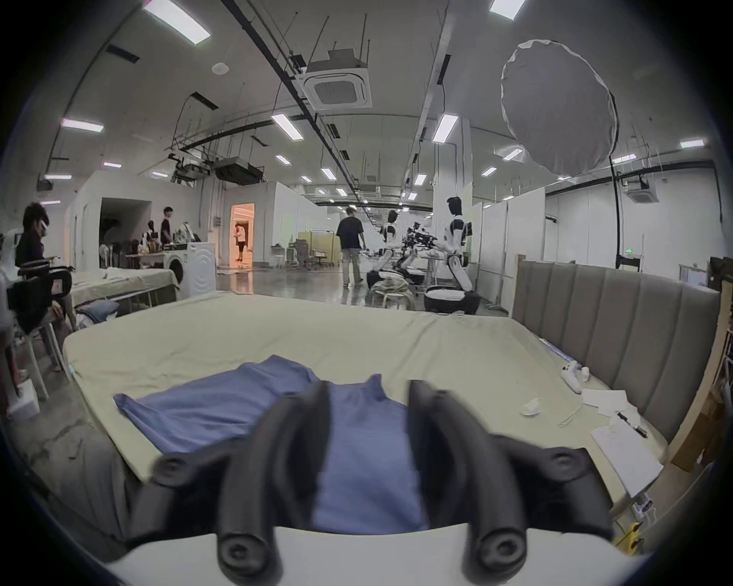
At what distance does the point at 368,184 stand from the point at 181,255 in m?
7.827

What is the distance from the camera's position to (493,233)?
3.376 metres

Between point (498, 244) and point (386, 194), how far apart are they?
20.582 ft

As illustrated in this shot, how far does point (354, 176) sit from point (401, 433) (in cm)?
953.5

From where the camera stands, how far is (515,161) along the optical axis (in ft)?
19.762

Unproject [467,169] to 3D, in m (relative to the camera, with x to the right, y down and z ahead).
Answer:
(3.009, -3.686, 5.322)

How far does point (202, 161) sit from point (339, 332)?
791.6 cm

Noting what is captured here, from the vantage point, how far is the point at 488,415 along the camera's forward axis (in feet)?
1.185

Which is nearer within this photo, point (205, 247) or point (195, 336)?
point (195, 336)

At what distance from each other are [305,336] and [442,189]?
20.838 feet

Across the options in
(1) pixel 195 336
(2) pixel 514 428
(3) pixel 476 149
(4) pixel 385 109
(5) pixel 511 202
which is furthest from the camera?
(3) pixel 476 149

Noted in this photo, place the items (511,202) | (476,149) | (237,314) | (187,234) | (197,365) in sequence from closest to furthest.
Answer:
(197,365) → (237,314) → (187,234) → (511,202) → (476,149)

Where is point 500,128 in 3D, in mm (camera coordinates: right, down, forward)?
(4254, -5231, 4681)

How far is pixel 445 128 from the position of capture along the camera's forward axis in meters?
3.382

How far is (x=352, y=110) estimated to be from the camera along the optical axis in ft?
16.804

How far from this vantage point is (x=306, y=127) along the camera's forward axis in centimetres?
575.7

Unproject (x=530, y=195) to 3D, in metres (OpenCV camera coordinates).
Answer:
(2.172, -1.293, 2.141)

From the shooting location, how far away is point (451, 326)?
3.062 ft

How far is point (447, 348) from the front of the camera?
70.2cm

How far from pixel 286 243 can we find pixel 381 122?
5.495 meters

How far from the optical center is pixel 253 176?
610.2cm

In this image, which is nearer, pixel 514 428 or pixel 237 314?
pixel 514 428

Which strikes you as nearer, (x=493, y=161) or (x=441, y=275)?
(x=441, y=275)
